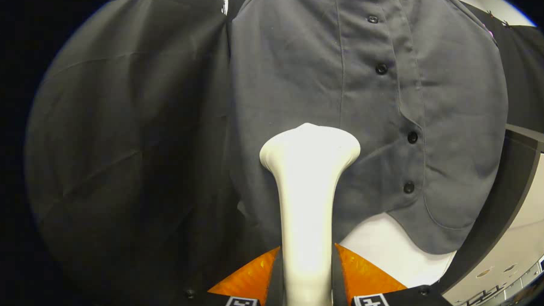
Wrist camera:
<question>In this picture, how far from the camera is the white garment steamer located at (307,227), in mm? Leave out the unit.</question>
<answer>119</answer>
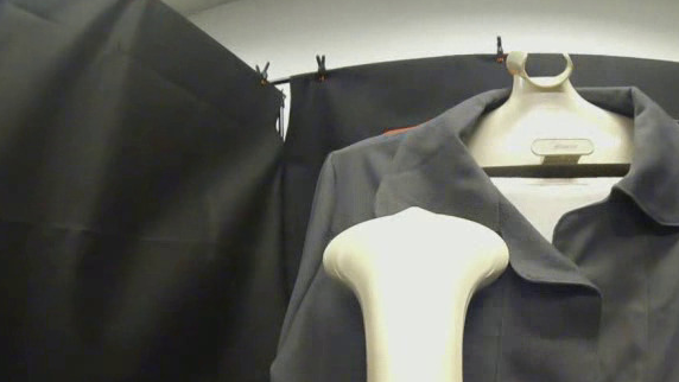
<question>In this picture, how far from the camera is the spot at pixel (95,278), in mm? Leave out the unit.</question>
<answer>568</answer>
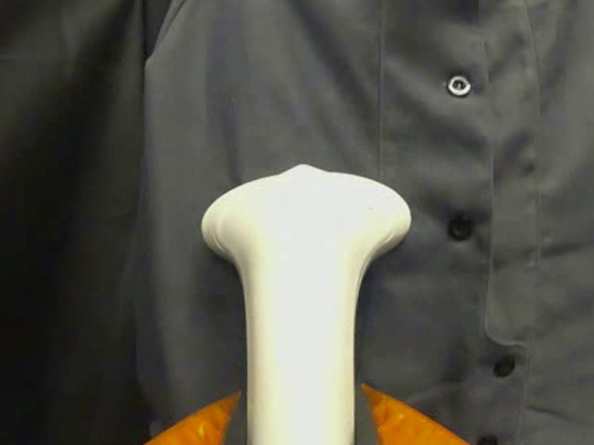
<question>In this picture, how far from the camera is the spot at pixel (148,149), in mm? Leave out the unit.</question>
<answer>273</answer>
